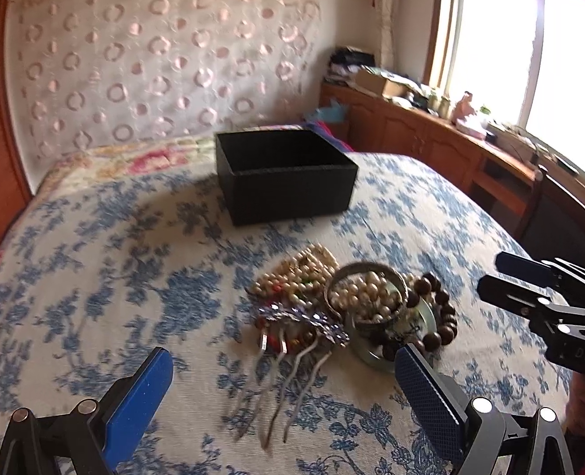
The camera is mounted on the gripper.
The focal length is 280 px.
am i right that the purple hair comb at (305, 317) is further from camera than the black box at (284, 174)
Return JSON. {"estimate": false}
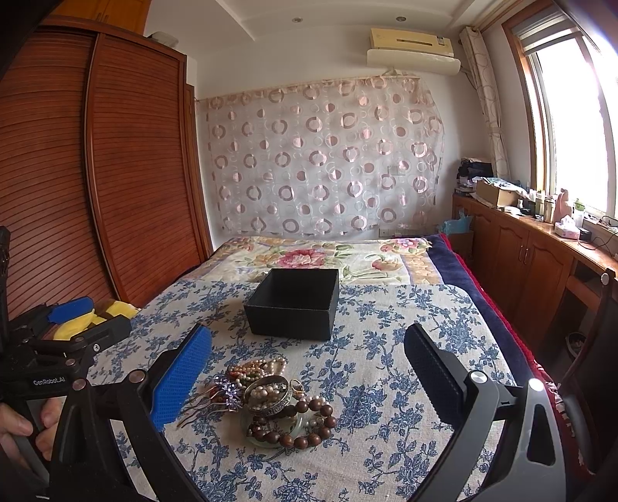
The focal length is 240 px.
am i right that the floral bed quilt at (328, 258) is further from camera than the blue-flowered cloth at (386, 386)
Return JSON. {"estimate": true}
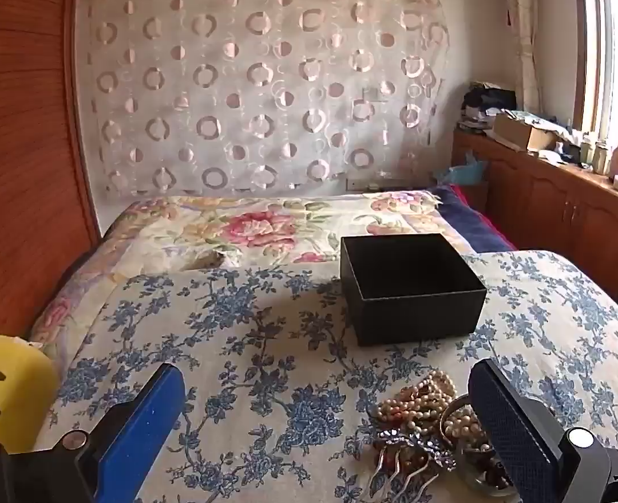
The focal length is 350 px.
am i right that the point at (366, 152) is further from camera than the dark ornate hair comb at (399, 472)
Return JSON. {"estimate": true}
